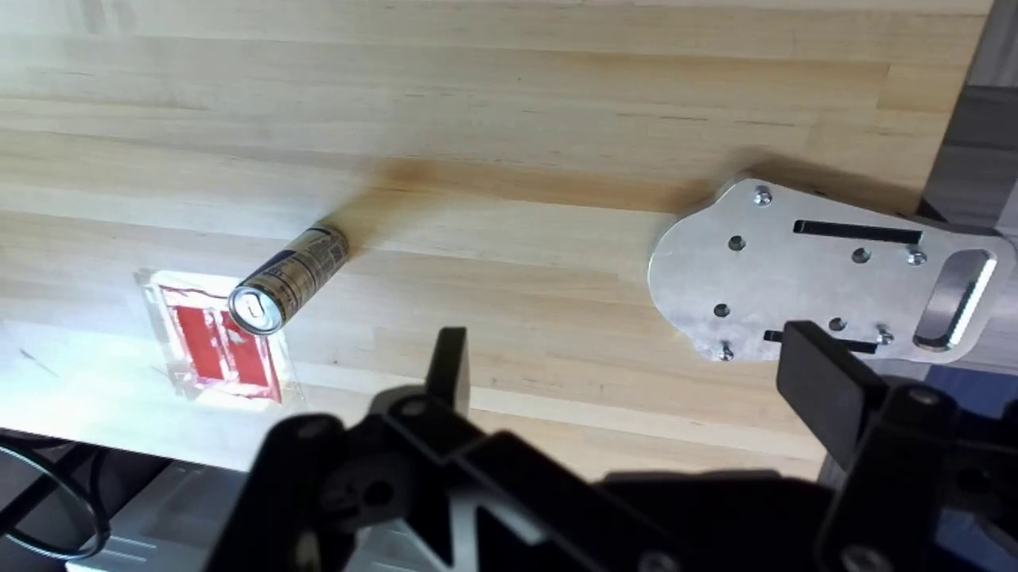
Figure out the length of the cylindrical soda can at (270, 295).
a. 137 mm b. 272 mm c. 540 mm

a.

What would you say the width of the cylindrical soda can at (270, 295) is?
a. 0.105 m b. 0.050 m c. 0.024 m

b.

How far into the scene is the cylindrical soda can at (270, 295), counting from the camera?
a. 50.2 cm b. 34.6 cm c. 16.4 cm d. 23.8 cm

a.

